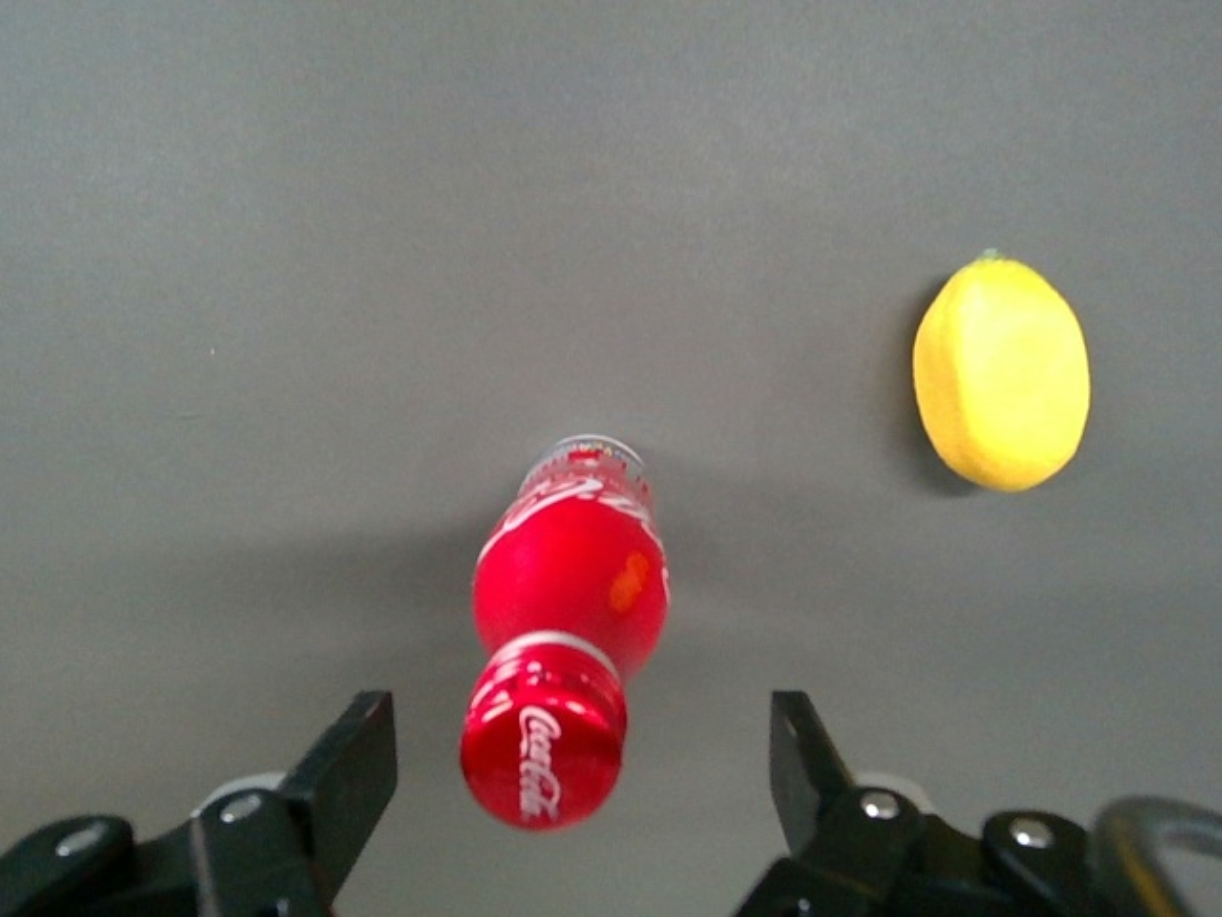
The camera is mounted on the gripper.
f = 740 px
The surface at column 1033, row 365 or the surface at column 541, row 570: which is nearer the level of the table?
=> The surface at column 1033, row 365.
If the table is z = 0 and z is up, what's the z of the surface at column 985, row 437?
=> 0.041 m.
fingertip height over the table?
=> 0.147 m.
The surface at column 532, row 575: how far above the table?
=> 0.145 m.
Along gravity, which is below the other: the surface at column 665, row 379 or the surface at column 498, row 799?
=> The surface at column 665, row 379.
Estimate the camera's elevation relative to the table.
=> 0.291 m.
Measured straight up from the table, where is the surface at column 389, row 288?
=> 0.000 m.
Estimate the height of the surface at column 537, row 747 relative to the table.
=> 0.184 m.
